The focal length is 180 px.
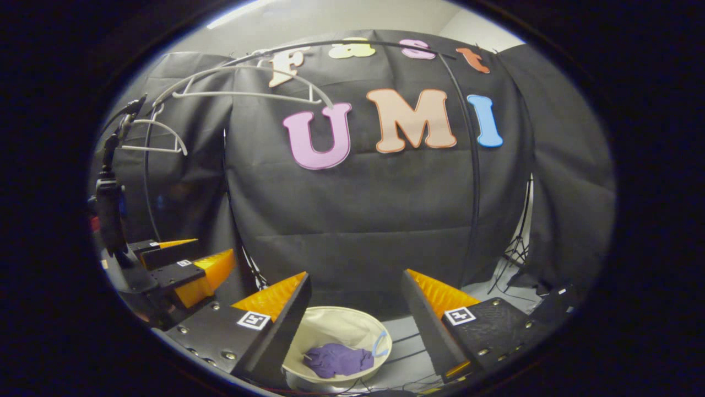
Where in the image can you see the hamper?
[352,325]

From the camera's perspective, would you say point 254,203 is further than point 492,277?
No

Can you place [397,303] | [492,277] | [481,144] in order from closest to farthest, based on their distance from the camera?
[481,144] → [397,303] → [492,277]

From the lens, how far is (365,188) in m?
0.659

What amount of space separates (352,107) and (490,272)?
4.359 ft

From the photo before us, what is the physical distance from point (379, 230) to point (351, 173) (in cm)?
27.2

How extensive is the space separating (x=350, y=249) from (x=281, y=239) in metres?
0.297

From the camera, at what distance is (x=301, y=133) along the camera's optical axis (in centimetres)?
64.5

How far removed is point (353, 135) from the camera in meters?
0.628

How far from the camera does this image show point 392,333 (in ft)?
2.721

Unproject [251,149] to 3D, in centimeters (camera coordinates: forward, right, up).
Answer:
(65.2, -45.2, 26.8)

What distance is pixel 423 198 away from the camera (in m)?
0.648

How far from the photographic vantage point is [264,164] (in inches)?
26.00

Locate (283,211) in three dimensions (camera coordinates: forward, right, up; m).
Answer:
(0.692, -0.293, -0.041)

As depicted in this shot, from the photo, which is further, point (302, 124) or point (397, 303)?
point (397, 303)

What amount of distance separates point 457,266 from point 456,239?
0.607ft

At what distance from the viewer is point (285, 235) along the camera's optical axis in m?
0.699

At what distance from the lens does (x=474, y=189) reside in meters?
0.355
